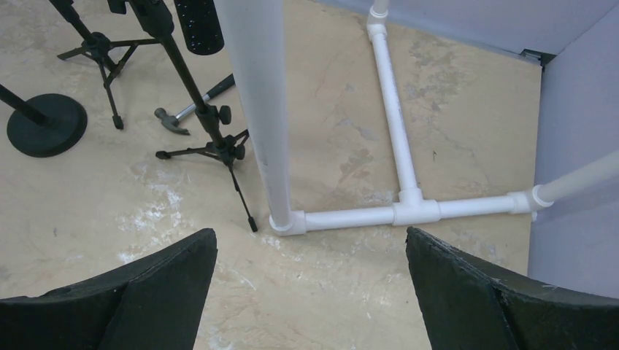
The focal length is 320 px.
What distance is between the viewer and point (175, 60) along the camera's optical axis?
0.884 feet

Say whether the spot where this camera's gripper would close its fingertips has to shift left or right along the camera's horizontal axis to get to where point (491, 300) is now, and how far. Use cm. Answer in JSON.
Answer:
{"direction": "right", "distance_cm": 4.5}

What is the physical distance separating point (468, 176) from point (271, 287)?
354 mm

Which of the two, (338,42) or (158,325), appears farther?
(338,42)

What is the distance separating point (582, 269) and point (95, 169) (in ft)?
2.27

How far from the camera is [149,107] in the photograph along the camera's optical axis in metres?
0.53

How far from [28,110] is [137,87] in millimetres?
152

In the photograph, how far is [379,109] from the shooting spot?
0.55 metres

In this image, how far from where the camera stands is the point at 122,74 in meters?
0.55

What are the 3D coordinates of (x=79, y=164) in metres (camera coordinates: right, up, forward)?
(-0.364, 0.023, 0.484)

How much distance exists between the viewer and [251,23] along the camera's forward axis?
0.12m

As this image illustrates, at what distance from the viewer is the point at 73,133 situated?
0.49 meters

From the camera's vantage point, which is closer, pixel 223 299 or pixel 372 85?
pixel 223 299

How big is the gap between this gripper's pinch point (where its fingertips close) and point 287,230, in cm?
28.8

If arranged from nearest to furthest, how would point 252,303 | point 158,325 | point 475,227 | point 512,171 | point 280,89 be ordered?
point 158,325 < point 280,89 < point 252,303 < point 475,227 < point 512,171

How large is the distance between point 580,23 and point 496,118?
0.718ft

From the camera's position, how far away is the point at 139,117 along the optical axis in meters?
0.52

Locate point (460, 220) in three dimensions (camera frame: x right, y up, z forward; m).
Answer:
(0.223, -0.063, 0.484)

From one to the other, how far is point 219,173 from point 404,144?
0.955ft

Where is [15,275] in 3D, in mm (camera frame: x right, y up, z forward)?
(-406, -130, 425)

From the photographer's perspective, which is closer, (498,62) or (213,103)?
(213,103)

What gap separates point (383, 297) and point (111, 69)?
0.56 meters

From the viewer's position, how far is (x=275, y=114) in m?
0.17

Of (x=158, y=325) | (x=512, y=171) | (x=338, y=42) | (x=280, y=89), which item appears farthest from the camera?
(x=338, y=42)

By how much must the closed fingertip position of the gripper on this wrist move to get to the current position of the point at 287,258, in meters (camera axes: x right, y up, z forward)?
(-0.037, -0.087, 0.303)

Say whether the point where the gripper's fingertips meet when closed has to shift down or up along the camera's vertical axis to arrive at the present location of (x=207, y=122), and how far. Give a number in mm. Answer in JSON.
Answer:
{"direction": "up", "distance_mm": 91}

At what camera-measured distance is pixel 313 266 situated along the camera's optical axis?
45.0cm
